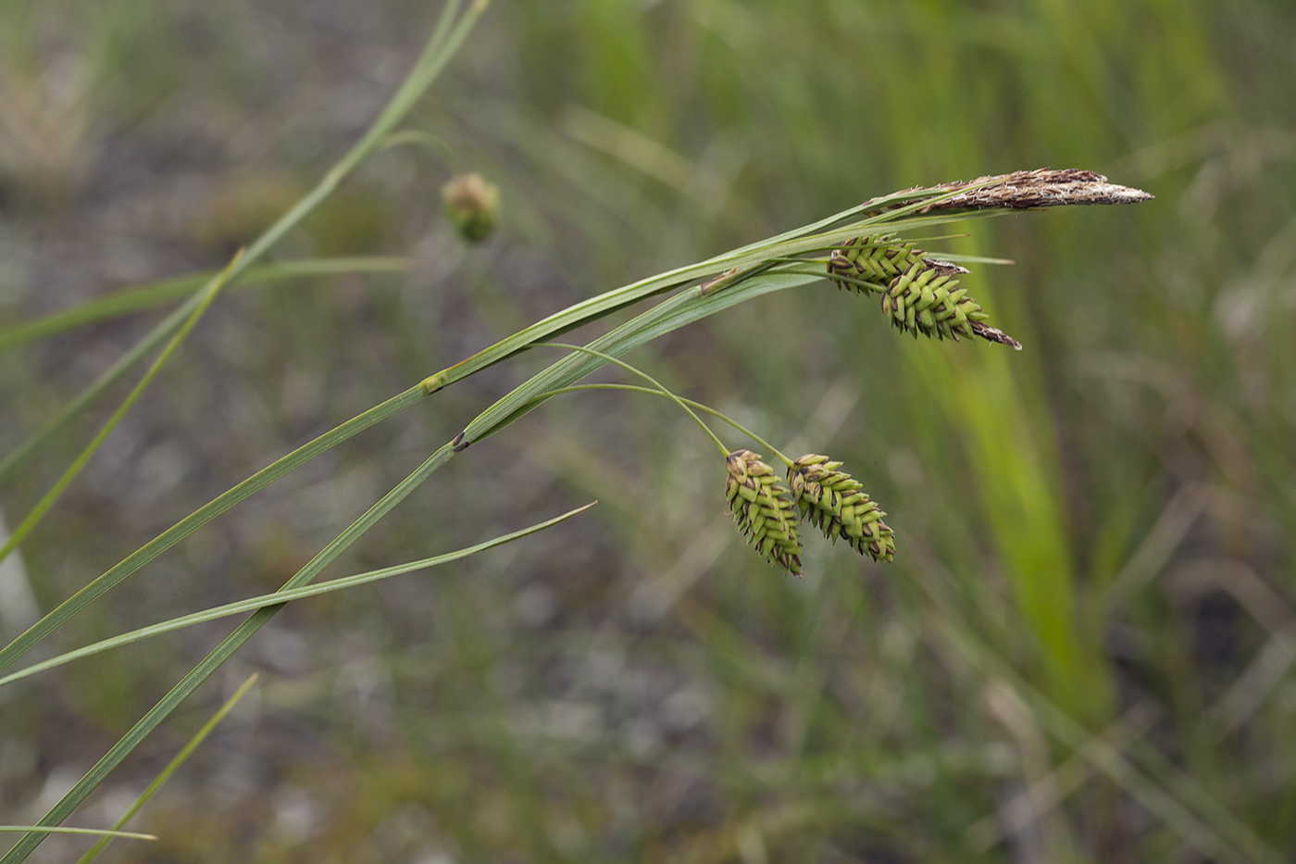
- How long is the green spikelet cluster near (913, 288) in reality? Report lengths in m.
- about 0.028 metres
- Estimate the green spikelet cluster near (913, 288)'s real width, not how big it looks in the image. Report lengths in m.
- about 0.010 metres
